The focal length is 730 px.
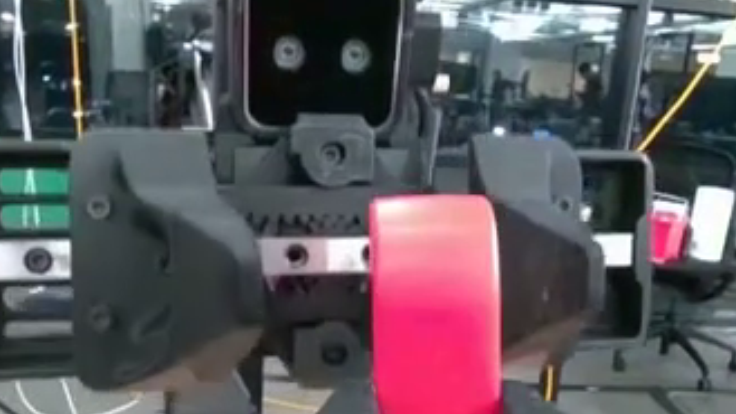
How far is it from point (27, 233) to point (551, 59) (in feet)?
13.12

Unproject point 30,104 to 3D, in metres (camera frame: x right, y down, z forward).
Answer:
(-1.699, -0.508, 3.703)

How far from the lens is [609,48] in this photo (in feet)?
12.85

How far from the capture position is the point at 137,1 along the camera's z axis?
3.71 metres

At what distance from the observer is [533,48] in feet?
12.92

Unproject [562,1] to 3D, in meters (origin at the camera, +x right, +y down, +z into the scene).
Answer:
(1.010, -1.055, 3.865)

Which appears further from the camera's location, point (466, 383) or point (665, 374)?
point (665, 374)

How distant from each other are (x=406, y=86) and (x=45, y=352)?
4.68 inches

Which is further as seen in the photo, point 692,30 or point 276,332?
point 692,30

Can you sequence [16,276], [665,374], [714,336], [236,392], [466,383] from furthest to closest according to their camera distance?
[714,336] > [665,374] > [236,392] > [16,276] > [466,383]

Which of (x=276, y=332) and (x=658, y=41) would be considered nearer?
(x=276, y=332)

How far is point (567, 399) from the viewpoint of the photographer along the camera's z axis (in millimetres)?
3071

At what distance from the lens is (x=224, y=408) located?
1.914 feet

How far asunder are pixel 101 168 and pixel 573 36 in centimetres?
402.9

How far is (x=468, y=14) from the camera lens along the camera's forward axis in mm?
3911

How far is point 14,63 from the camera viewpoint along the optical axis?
3.68 meters

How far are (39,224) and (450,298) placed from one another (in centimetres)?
12.3

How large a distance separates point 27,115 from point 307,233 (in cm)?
391.1

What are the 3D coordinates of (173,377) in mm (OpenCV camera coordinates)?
(-41, 36, 150)

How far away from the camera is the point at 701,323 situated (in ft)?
13.41

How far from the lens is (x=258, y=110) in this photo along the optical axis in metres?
0.21

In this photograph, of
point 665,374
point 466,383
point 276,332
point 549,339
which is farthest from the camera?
point 665,374

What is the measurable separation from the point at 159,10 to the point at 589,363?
276.3 cm
